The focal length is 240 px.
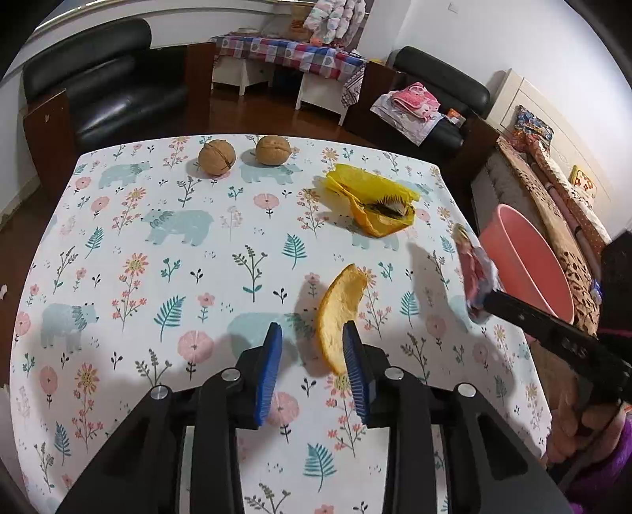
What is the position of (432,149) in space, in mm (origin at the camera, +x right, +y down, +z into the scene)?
(741, -735, 1260)

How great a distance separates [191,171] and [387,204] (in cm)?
19.5

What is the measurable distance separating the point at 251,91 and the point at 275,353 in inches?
89.48

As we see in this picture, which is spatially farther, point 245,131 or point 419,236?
point 245,131

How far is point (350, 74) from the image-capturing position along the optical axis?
45.97 inches

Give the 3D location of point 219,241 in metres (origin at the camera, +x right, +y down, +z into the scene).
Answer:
(-0.073, -0.020, 0.177)

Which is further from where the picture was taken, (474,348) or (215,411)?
(474,348)

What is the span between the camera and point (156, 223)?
17.1 centimetres

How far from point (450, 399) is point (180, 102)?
1.229m

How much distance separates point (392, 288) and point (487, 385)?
131mm

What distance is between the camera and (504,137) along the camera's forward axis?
50.24 inches

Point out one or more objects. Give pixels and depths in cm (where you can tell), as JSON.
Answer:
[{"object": "orange peel", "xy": [339, 312], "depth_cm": 13.7}, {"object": "bin", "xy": [529, 257]}, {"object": "floral tablecloth", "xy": [158, 257], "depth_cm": 15.6}]

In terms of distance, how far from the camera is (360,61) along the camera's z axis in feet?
3.535

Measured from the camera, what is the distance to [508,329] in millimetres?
197

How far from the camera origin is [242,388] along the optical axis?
0.075 metres

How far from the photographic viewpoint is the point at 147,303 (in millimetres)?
136

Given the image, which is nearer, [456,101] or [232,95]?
[456,101]

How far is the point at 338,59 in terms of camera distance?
1.111 m
